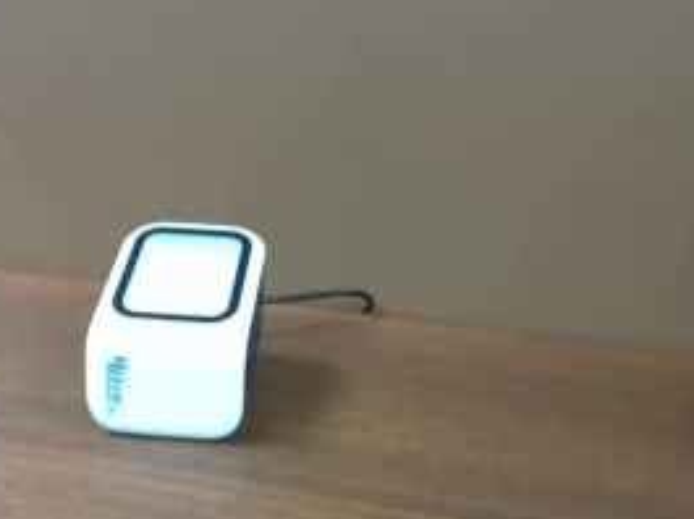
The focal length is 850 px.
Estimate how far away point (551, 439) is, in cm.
49.8
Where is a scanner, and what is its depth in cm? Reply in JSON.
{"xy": [179, 336], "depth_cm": 46.4}
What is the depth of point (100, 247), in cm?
68.1
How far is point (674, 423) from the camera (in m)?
0.52
